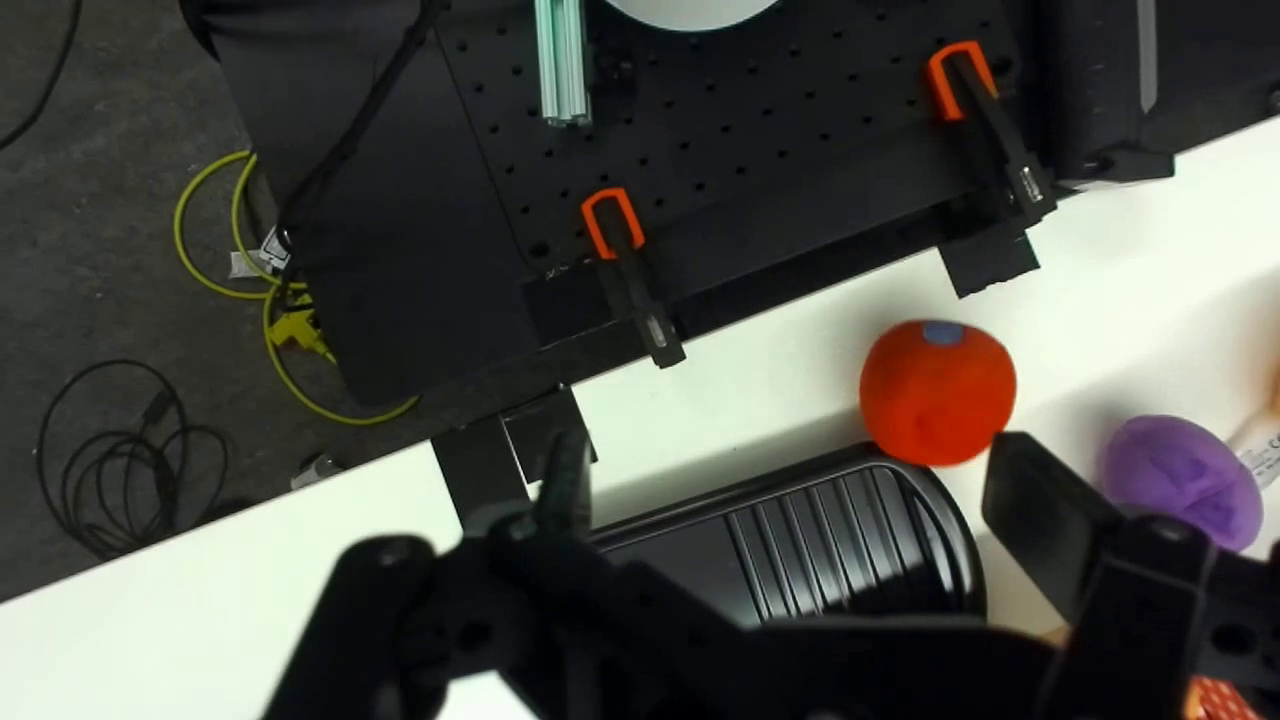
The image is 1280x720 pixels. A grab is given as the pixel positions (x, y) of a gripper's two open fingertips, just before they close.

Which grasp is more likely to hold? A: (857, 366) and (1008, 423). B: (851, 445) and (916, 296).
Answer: A

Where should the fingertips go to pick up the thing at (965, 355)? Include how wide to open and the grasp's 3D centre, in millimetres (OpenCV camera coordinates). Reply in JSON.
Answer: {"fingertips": [[886, 460], [969, 318]], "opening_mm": 90, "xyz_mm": [157, 16, 406]}

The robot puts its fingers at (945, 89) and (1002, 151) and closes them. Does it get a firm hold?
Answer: No

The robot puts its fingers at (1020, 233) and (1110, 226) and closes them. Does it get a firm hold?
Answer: No

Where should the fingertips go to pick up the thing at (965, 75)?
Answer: [[950, 152], [1019, 124]]

